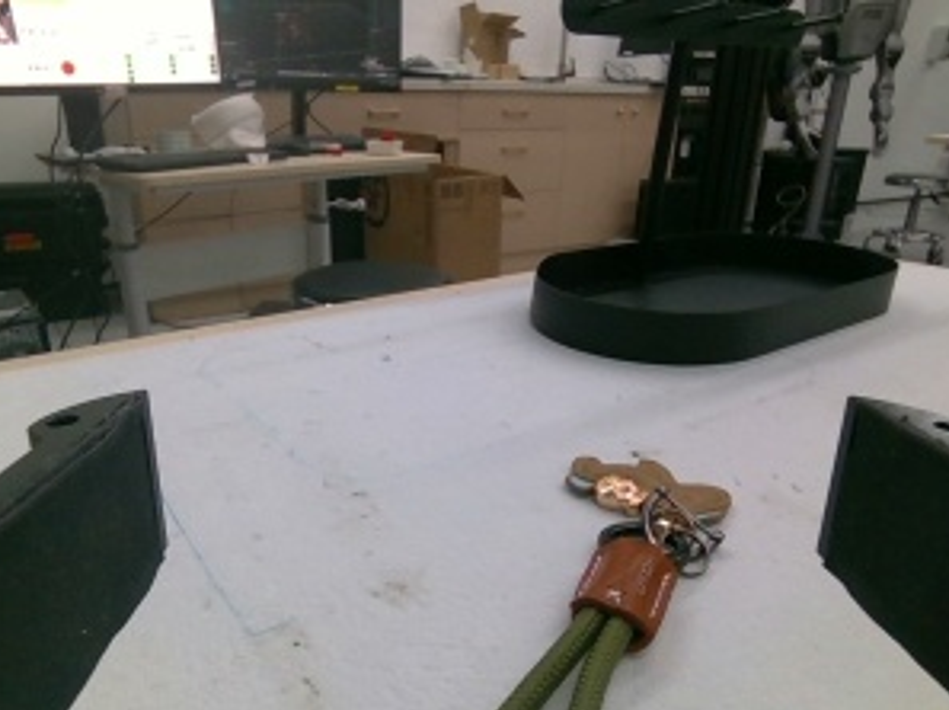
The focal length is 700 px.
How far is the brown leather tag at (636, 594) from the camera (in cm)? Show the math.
Physical span ≈ 2.3 cm
Edges: (586, 569), (666, 609)
Span in pixels = √((666 − 586)² + (609 − 569)²) = 89 px
Depth = focal length × physical span / span in pixels = 700 × 2.3 / 89 = 18.1 cm
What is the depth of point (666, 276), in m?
0.555
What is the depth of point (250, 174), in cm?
146.1
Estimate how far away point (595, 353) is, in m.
0.393
